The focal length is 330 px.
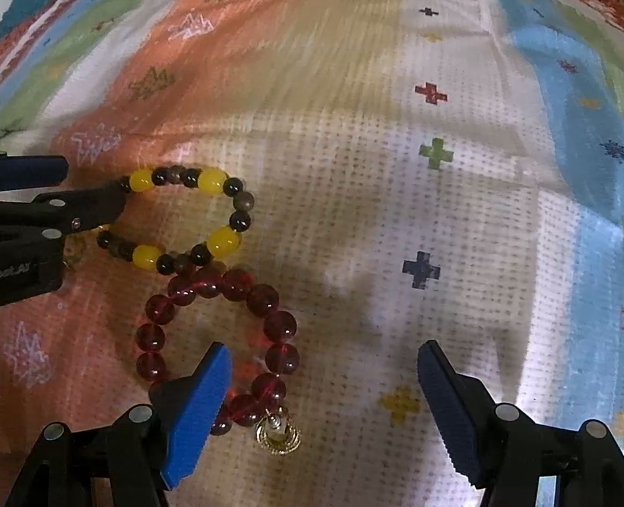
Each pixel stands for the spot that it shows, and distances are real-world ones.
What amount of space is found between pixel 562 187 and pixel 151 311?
21.5 centimetres

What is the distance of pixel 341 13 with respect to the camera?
0.205 m

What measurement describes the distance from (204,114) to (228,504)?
0.627 feet

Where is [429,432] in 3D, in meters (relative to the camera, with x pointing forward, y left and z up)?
(0.108, -0.045, -0.069)

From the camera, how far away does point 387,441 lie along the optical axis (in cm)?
10.8

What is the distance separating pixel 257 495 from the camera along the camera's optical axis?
0.105 meters

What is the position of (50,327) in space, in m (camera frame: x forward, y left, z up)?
(0.131, 0.141, -0.037)

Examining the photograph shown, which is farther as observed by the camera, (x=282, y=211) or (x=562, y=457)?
(x=282, y=211)

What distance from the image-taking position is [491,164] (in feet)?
0.458

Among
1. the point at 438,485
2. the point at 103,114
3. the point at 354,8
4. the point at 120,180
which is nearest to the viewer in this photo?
the point at 438,485

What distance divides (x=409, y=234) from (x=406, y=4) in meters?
0.218

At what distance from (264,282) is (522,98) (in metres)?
0.198

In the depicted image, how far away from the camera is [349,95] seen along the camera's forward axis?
16.5cm

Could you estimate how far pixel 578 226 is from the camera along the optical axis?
129 mm

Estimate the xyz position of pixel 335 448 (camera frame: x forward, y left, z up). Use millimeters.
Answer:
(110, -8, -74)

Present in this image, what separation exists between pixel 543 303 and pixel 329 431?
0.109 m

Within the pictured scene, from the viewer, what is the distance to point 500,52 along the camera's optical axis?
188 millimetres

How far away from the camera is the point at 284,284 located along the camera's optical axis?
13.6 cm

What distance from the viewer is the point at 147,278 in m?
0.141

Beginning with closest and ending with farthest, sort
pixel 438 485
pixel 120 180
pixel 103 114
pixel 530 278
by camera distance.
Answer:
1. pixel 438 485
2. pixel 530 278
3. pixel 120 180
4. pixel 103 114

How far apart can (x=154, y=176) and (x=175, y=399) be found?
0.115 m

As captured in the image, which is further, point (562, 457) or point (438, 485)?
point (438, 485)
